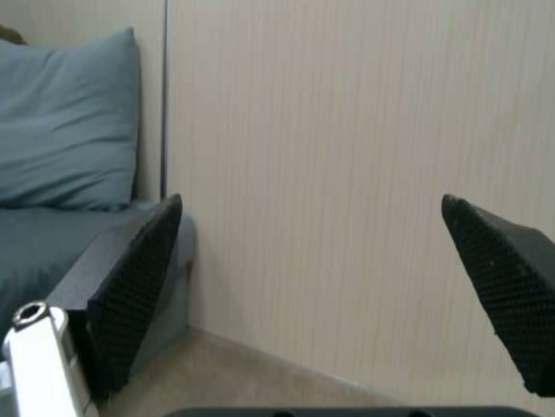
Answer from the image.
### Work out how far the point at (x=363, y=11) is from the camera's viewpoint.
Roughly 67.9 centimeters from the viewpoint.

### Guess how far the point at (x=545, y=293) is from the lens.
Maybe 7.7 centimeters.

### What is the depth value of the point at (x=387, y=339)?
77.0 centimeters, roughly.

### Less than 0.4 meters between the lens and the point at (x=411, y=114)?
no

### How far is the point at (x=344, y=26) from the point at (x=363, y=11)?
That's roughly 4.5 centimeters.

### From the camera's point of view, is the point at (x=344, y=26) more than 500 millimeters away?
yes

